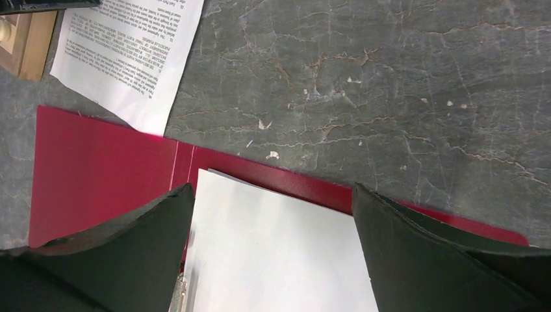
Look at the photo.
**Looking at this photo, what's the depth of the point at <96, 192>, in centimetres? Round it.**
Maybe 31 centimetres.

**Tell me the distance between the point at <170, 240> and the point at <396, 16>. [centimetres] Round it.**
Somewhere around 18 centimetres.

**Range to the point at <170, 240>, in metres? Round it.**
Estimated at 0.12 metres.

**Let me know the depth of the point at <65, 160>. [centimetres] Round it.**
The camera is 33 centimetres from the point at <65, 160>.

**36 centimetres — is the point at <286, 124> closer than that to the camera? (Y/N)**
Y

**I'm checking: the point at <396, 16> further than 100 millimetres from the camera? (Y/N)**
Y

